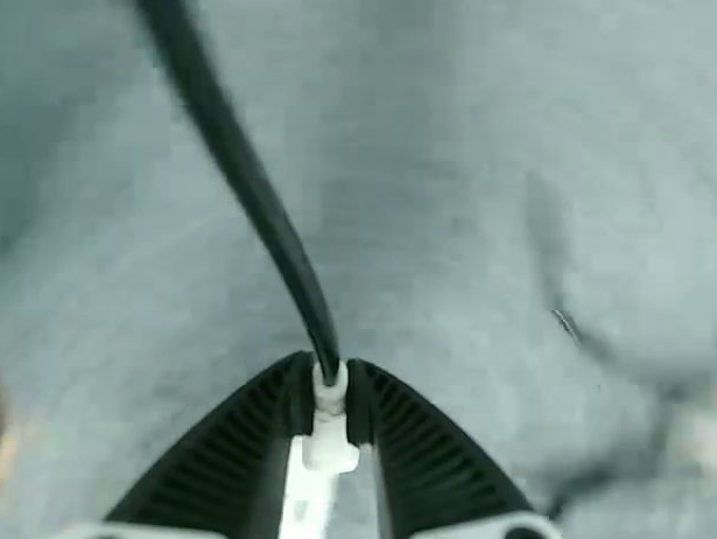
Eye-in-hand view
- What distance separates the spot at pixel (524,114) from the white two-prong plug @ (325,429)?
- 6 inches.
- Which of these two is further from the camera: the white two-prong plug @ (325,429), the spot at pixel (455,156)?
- The spot at pixel (455,156).
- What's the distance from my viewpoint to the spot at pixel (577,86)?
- 8 inches.
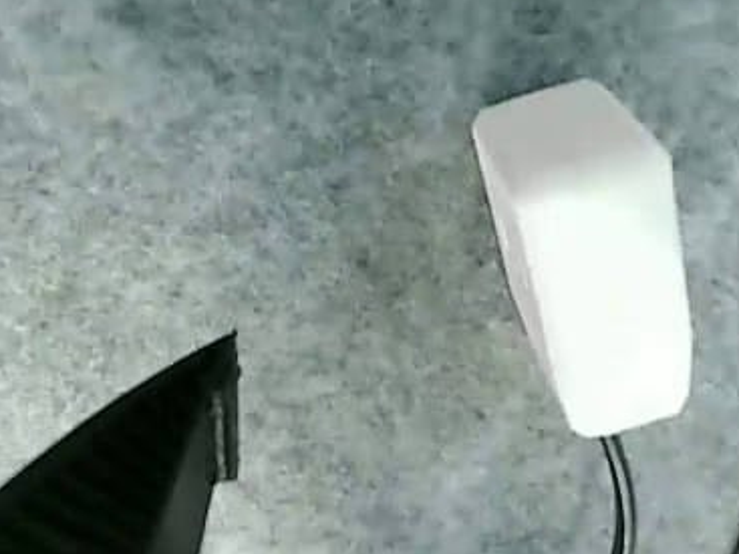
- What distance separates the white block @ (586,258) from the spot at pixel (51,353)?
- 4 inches.
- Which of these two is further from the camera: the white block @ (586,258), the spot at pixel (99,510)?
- The white block @ (586,258).
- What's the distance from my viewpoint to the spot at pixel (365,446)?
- 7 inches.
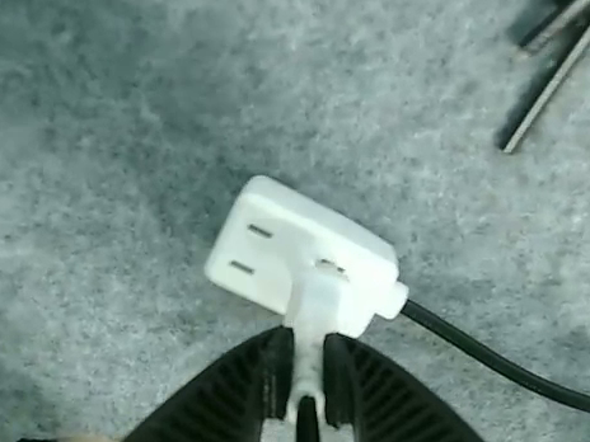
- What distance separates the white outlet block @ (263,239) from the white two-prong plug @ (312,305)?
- 1 inch.
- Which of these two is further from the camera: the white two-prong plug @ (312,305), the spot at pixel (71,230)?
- The spot at pixel (71,230).
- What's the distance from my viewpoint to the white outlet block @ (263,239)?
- 6 inches.
